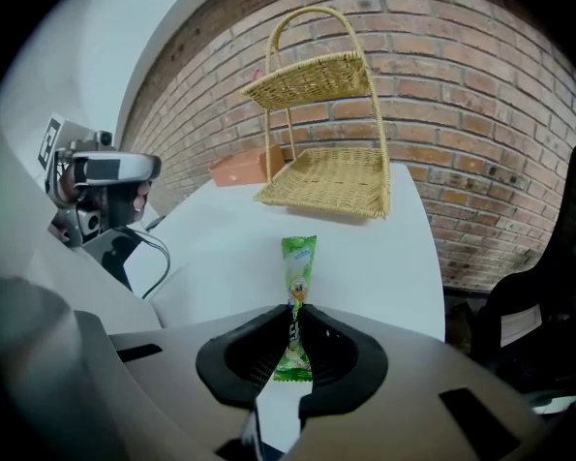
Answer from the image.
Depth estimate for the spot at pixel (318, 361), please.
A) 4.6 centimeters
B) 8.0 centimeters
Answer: B
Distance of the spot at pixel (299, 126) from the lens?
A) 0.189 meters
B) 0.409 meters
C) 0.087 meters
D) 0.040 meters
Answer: B
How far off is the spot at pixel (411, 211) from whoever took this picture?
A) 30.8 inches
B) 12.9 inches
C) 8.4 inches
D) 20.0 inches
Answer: C
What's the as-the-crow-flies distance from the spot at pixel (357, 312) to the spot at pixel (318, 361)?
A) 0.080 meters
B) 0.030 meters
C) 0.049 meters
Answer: A
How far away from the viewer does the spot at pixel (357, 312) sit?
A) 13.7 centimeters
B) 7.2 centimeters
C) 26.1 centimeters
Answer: A
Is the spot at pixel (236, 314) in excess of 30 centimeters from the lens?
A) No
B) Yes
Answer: A
